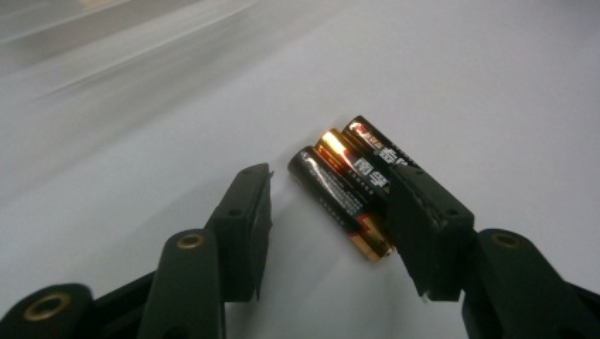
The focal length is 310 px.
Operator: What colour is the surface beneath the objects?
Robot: The surface is a pale greyish white.
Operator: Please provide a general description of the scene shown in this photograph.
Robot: Three small cylindrical batteries lie side by side on a plain, pale surface. The two dark jaws of a gripper extend from the bottom of the view, and the right jaw partly covers the batteries. A blurred, pale translucent object is visible at the upper left.
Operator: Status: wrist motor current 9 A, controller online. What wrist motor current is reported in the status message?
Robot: 9 A
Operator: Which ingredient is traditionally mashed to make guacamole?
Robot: Avocado
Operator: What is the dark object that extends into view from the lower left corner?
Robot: A gripper jaw
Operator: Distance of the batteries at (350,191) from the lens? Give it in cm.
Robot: 11.8 cm
